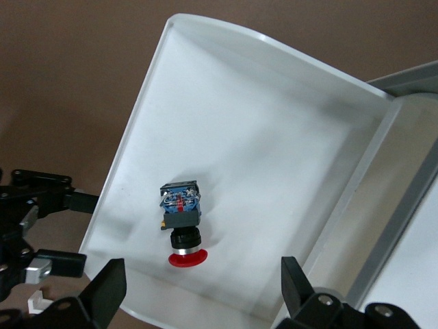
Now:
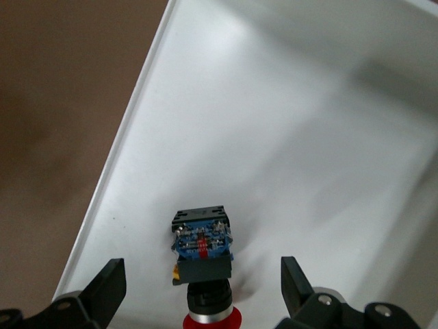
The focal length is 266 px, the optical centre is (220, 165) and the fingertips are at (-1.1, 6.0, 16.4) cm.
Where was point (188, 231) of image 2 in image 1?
[170, 194]
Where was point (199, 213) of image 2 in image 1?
[178, 184]
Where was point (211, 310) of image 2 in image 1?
[186, 246]
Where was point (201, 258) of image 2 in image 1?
[179, 212]
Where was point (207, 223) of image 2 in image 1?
[182, 189]
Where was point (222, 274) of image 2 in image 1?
[193, 222]
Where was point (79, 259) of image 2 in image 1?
[99, 218]
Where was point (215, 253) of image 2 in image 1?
[188, 208]
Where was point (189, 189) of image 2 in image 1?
[173, 169]
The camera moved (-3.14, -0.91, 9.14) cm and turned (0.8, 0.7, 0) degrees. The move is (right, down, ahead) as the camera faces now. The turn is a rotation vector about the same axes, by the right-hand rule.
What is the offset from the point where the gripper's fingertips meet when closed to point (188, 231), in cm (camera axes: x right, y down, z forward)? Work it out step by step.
Same point in image 1: (170, 194)
Lens distortion: small
Without the rotation = (170, 194) rotated by (-0.8, -0.7, 0) degrees = (167, 198)
Parallax in y = 198 − 231 = -33 px
Pixels from centre = 198 − 165 = 33 px
Depth = (focal length × move down − pixels from centre × move ahead) / parallax = (266 × (-0.91) − 33 × 9.14) / (-33) = (-242.06 − 301.62) / (-33) = -543.68 / (-33) = 16.5 cm
Right of the camera = (x − centre x) × depth / focal length = (188 − 220) × 16.5 / 266 = -2.0 cm
Down from the camera = (y − centre y) × depth / focal length = (231 − 165) × 16.5 / 266 = 4.1 cm
Offset = (right, down, depth) − fingertips = (-2.0, 4.1, 16.5) − (-1.1, 6.0, 16.4) = (-0.9, -1.9, 0.1) cm
Between the fingers? no
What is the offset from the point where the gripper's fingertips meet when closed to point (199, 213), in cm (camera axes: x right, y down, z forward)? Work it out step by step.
Same point in image 1: (178, 184)
Lens distortion: small
Without the rotation = (178, 184) rotated by (-0.8, -0.7, 0) degrees = (175, 188)
Parallax in y = 188 − 213 = -25 px
Pixels from centre = 188 − 165 = 23 px
Depth = (focal length × move down − pixels from centre × move ahead) / parallax = (266 × (-0.91) − 23 × 9.14) / (-25) = (-242.06 − 210.22) / (-25) = -452.28 / (-25) = 18.1 cm
Right of the camera = (x − centre x) × depth / focal length = (199 − 220) × 18.1 / 266 = -1.4 cm
Down from the camera = (y − centre y) × depth / focal length = (213 − 165) × 18.1 / 266 = 3.3 cm
Offset = (right, down, depth) − fingertips = (-1.4, 3.3, 18.1) − (-1.1, 6.0, 16.4) = (-0.3, -2.7, 1.7) cm
Between the fingers? no
